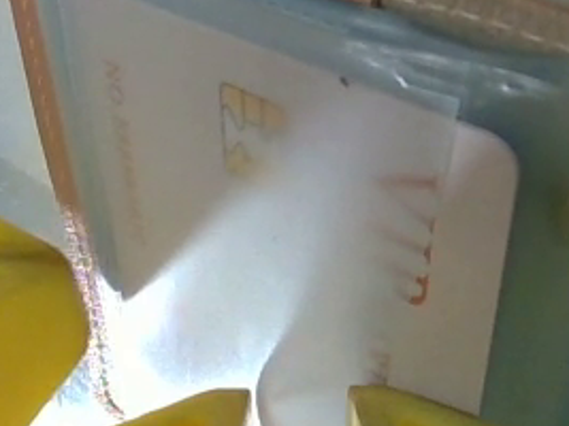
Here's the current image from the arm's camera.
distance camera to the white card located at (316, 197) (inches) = 3
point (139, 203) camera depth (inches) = 4
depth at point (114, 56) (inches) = 4
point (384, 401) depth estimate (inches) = 3
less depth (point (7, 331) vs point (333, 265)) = point (333, 265)
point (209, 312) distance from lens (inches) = 4
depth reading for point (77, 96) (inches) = 4
